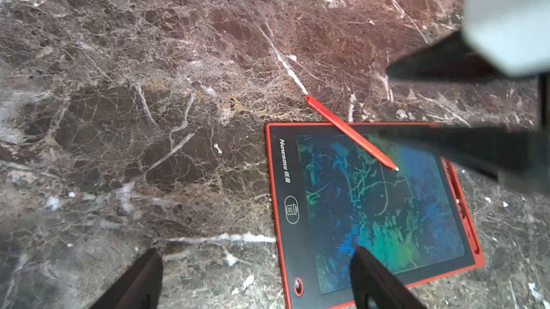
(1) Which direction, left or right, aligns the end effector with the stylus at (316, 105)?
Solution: right
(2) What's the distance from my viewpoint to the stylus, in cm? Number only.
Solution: 24.2
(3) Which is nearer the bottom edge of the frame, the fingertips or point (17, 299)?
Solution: point (17, 299)
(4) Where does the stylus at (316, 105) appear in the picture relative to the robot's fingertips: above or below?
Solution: above
